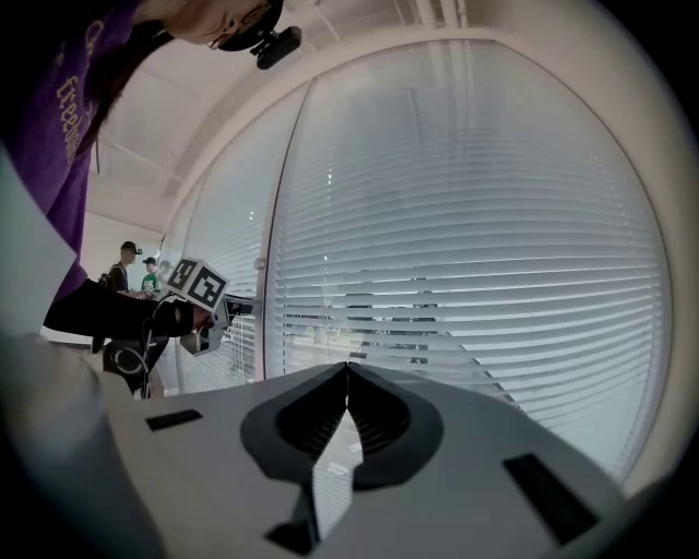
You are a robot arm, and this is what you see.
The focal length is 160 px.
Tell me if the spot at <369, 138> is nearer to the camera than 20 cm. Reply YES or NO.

NO

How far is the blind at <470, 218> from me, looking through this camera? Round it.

23 cm

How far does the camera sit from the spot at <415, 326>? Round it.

25 cm

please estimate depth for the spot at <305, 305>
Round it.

34 cm

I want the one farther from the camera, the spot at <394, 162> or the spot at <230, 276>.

the spot at <230, 276>

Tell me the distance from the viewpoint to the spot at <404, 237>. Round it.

27 cm

